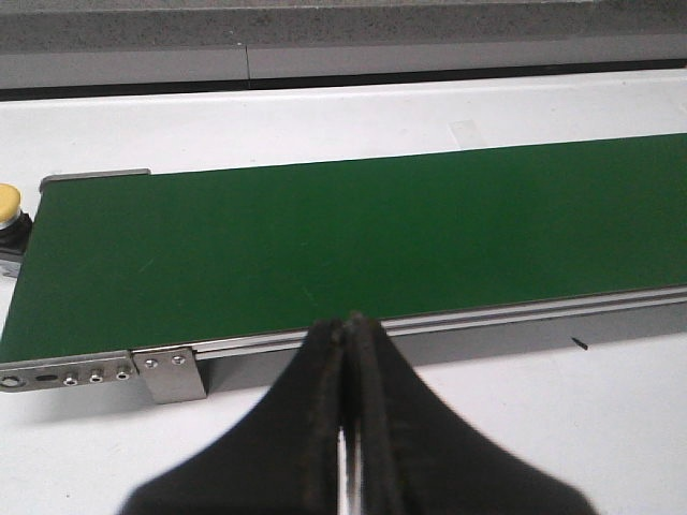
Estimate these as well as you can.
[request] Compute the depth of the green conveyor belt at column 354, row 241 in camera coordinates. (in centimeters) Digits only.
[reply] 37
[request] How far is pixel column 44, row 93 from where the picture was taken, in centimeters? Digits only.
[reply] 56
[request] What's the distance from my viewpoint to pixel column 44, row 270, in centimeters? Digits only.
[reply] 34
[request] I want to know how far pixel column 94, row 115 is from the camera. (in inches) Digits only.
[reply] 22
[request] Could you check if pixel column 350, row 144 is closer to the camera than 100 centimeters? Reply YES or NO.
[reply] YES.
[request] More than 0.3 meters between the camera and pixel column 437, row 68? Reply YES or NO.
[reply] YES.
